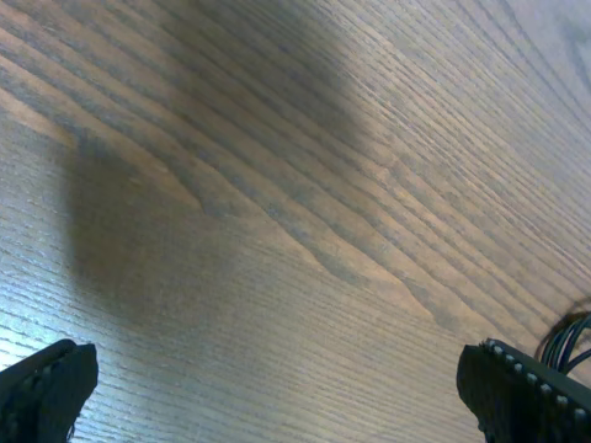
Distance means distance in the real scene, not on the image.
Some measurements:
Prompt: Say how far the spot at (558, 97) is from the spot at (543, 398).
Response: 31.0 cm

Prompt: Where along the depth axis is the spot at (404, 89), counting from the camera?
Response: 24.5 cm

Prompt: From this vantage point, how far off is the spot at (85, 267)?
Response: 17.0 cm

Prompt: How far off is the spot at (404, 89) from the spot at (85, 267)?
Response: 20.1 cm

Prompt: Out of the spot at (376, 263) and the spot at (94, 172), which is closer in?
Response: the spot at (94, 172)

